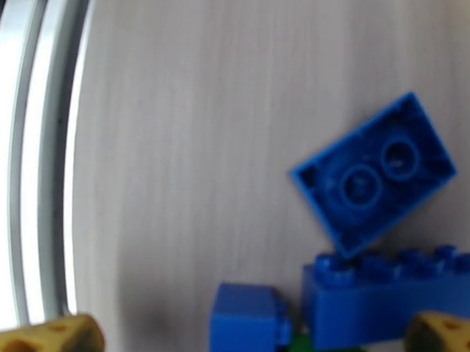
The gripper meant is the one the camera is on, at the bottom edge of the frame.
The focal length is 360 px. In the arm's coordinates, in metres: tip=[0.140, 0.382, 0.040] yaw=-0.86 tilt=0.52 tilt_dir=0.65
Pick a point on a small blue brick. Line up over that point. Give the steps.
Small blue brick: at (250, 326)
Going straight down, the gripper lands at: (266, 337)
Error right in the image ≈ -0.005 m
Error up in the image ≈ 0.004 m
Image right, in the arm's axes = (cos(yaw), sin(yaw)) = (cos(-0.86), sin(-0.86)) = (0.652, -0.758)
Image up, in the arm's axes = (-sin(yaw), cos(yaw)) = (0.758, 0.652)
Move = error right · image right + error up · image up = -0.005 · (0.652, -0.758) + 0.004 · (0.758, 0.652) = (0.000, 0.006) m
New position = tip + move = (0.140, 0.382) + (0.000, 0.006) = (0.140, 0.388) m
Distance to move = √(0.000² + 0.006²) = 0.006 m
Lined up before the move (within 0.02 m)? 0.006 < 0.02, so yes
